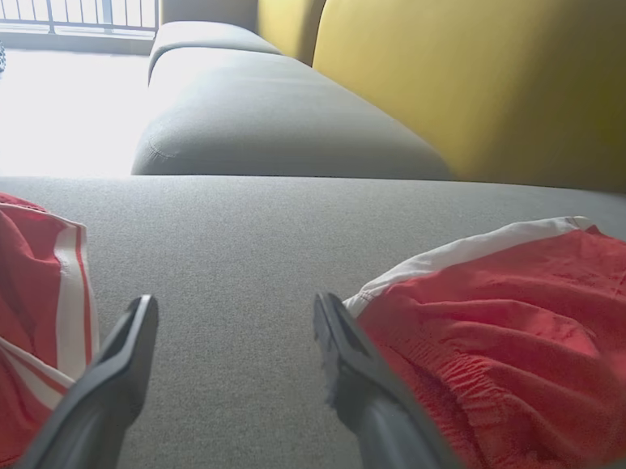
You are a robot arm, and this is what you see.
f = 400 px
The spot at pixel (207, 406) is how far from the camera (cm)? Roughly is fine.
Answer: approximately 20 cm
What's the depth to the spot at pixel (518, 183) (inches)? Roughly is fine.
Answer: approximately 29 in
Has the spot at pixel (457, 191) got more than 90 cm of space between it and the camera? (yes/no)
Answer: no
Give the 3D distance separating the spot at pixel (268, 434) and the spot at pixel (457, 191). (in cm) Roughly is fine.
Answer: approximately 39 cm
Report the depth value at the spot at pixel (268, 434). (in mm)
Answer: approximately 194 mm
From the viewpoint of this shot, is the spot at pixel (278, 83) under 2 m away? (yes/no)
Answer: yes
